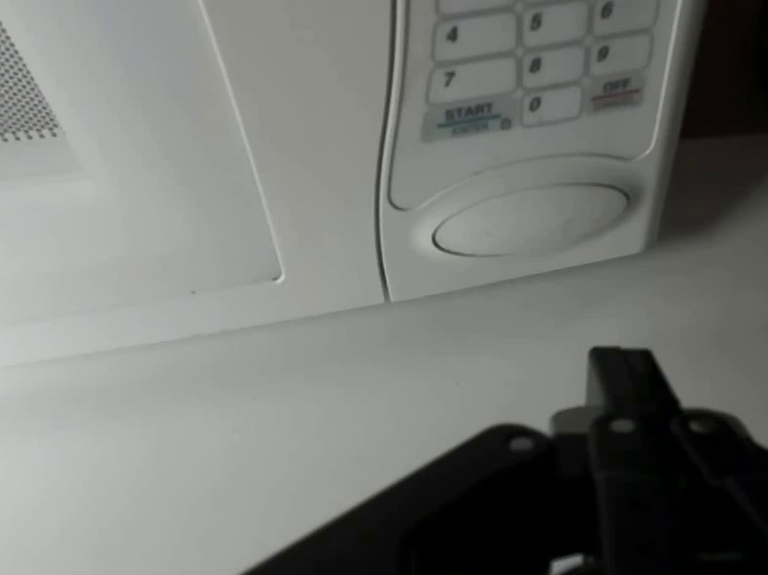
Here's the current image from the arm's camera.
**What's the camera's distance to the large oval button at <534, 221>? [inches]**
It's 9.0 inches away.

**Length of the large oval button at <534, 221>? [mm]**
I'd say 63 millimetres.

